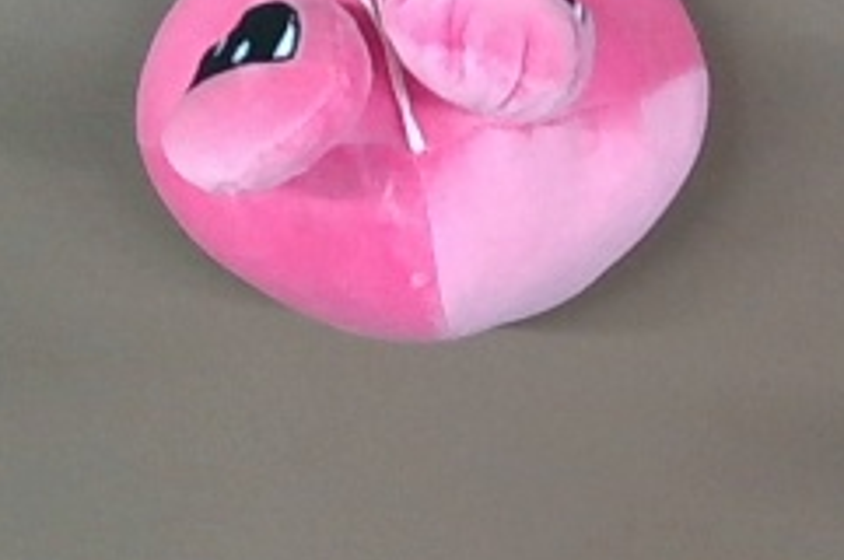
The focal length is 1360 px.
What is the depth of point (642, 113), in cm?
42.0
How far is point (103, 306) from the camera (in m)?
0.559
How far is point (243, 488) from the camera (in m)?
0.582
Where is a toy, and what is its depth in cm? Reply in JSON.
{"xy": [425, 96], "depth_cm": 37.4}
